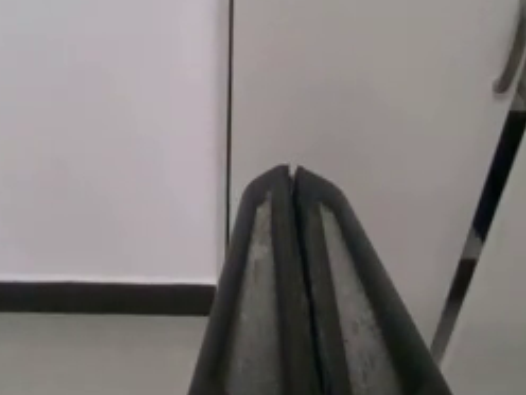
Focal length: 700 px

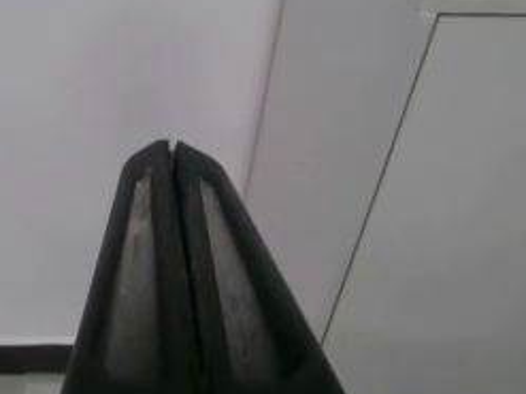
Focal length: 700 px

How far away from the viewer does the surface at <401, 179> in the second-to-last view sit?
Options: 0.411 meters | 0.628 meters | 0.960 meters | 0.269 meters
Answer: 0.628 meters
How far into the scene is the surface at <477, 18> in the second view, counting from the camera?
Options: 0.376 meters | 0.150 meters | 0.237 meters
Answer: 0.376 meters
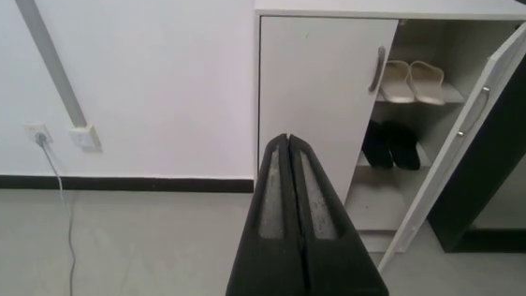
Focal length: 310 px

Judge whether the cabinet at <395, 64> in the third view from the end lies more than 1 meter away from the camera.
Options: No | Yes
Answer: No
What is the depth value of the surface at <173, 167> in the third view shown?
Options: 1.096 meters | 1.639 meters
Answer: 1.096 meters
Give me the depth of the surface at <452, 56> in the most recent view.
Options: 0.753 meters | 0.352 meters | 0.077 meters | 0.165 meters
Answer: 0.753 meters
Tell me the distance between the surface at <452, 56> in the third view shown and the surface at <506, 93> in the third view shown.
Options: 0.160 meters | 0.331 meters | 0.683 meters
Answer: 0.160 meters
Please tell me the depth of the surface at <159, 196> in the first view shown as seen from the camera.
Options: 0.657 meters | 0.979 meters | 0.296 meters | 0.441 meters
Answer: 0.979 meters
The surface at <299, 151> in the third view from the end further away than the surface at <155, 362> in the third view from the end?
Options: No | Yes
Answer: No
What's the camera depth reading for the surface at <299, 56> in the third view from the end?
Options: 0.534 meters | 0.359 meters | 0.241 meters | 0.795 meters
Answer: 0.534 meters
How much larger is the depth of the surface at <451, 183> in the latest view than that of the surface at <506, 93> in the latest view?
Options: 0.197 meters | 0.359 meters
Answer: 0.197 meters
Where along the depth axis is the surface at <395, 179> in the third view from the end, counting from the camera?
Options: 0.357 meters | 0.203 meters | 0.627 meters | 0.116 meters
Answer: 0.627 meters
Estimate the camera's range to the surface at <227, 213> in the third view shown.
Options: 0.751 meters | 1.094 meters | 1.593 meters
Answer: 1.094 meters
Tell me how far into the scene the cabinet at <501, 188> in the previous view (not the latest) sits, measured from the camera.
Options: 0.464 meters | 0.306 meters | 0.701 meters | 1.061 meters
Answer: 0.464 meters
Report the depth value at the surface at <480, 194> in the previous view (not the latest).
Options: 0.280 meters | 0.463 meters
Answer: 0.463 meters
